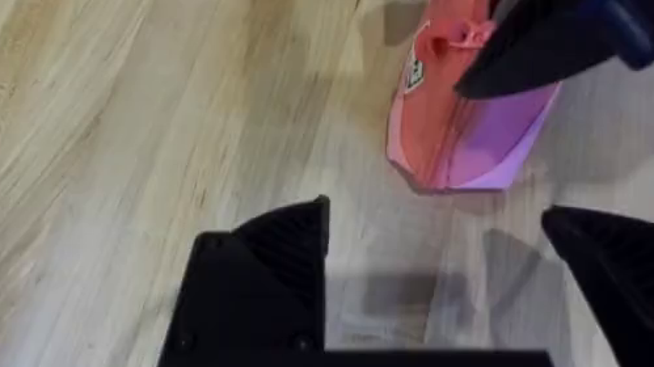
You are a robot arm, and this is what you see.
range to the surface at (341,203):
0.287 meters
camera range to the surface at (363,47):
0.318 meters
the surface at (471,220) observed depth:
0.282 meters
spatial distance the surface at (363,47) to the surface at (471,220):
0.133 meters
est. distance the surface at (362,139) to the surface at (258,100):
0.072 meters
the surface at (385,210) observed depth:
0.285 meters
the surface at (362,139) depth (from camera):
0.299 meters
